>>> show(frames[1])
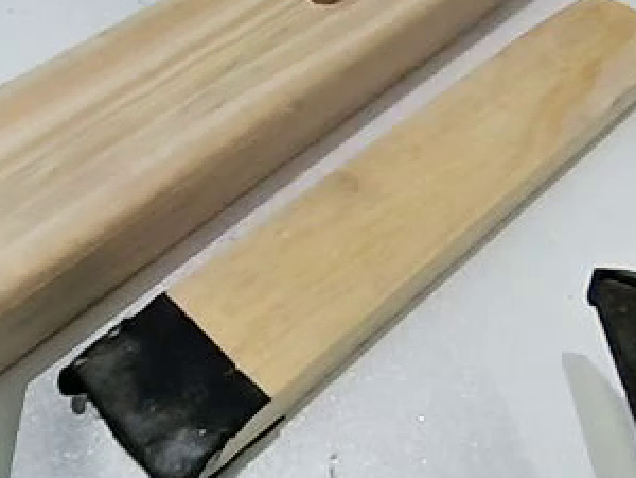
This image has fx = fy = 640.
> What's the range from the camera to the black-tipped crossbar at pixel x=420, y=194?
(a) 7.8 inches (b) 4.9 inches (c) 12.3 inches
b
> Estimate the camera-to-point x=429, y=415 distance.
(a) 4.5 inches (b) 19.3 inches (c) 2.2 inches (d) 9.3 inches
a
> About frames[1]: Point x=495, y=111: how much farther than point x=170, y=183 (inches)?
0.9 inches
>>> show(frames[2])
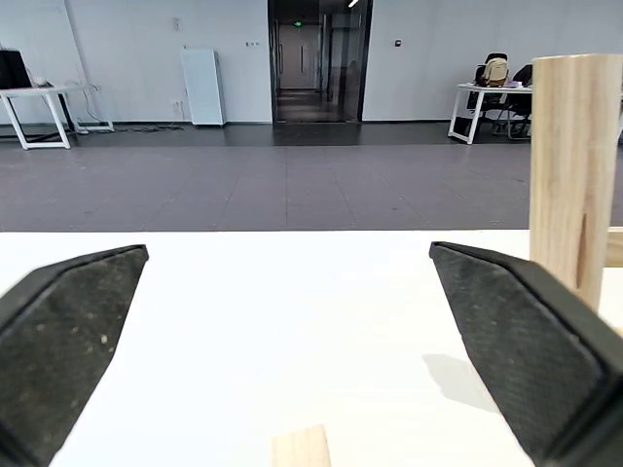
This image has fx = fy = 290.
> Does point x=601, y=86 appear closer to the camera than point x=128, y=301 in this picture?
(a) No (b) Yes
a
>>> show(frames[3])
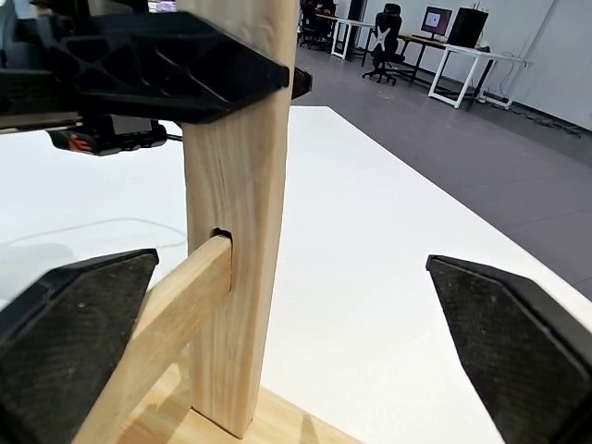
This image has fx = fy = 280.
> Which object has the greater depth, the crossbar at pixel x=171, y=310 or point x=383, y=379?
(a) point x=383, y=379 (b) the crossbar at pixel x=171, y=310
a
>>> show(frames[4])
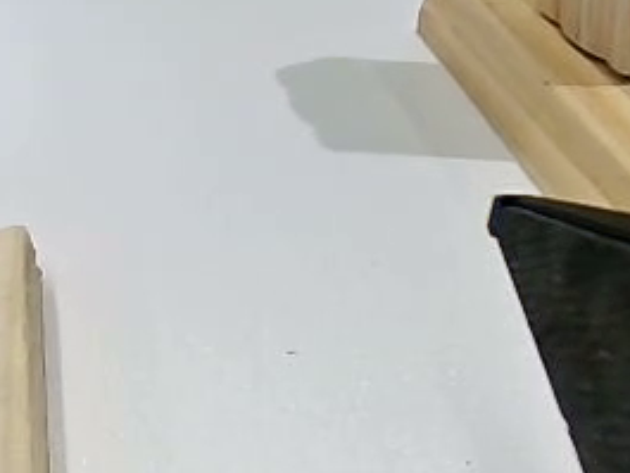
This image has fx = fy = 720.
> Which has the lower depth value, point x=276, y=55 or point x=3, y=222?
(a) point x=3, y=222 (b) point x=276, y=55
a
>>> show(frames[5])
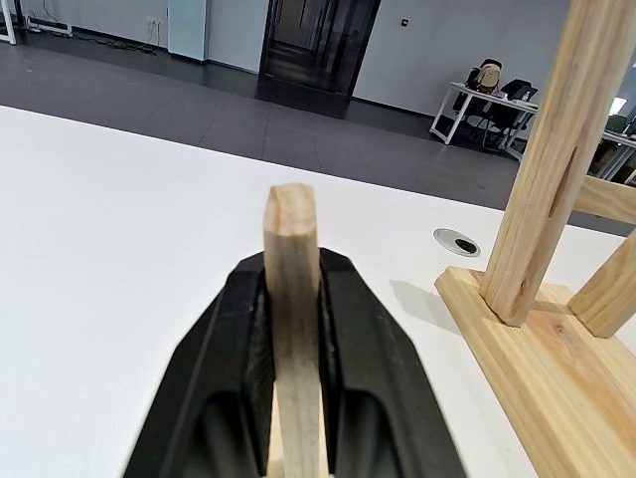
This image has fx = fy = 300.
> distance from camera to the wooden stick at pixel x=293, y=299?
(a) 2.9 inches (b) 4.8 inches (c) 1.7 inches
a
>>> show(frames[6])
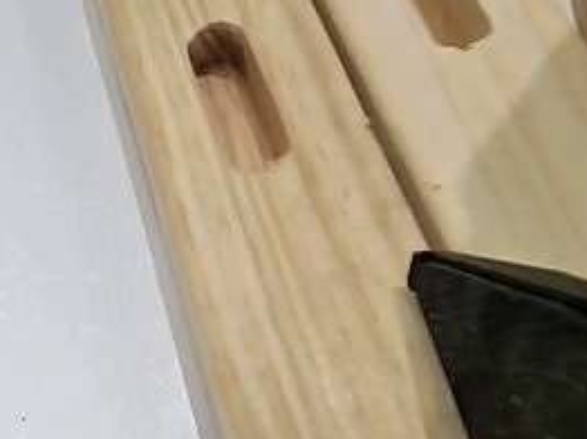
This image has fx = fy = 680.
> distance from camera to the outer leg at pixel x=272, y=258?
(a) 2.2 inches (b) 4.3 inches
b
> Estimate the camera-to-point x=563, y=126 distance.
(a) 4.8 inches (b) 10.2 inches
a
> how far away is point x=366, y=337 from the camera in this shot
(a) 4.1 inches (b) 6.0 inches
a
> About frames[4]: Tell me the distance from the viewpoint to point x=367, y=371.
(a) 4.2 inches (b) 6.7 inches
b
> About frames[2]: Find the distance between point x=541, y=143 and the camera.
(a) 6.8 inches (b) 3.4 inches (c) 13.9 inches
a
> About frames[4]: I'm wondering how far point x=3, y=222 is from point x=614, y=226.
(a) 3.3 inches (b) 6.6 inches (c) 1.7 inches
b
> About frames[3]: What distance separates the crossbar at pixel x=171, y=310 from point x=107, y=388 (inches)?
1.1 inches
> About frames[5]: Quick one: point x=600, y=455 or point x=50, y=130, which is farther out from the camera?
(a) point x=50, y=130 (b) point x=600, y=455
a
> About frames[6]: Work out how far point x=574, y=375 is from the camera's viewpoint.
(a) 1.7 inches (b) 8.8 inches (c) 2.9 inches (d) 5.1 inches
c
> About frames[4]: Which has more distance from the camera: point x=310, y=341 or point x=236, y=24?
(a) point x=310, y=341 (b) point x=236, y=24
b
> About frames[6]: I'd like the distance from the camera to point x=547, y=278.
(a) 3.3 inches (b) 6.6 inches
a
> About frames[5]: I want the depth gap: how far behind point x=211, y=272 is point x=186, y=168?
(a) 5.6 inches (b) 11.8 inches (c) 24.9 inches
a
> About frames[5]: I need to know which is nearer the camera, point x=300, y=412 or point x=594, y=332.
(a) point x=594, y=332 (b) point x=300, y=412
b
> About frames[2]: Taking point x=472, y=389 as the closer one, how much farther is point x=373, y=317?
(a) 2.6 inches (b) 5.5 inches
a
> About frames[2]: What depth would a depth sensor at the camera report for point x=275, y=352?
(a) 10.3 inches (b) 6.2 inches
a
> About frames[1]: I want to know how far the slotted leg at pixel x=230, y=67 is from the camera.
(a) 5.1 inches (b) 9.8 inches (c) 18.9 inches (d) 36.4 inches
a
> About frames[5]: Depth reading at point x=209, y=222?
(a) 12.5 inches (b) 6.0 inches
a
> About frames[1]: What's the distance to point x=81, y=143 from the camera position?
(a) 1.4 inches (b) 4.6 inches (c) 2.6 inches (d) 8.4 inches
b
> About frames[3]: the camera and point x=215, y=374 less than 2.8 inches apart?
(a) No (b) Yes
a
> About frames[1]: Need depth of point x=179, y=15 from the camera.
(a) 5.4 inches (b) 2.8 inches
a
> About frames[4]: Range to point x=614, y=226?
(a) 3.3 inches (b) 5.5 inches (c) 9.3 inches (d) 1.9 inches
a
